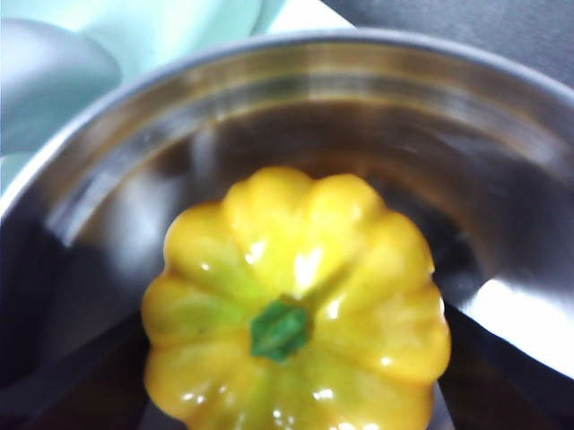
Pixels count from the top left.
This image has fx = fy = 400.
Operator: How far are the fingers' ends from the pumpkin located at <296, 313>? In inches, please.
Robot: approximately 1.7 inches
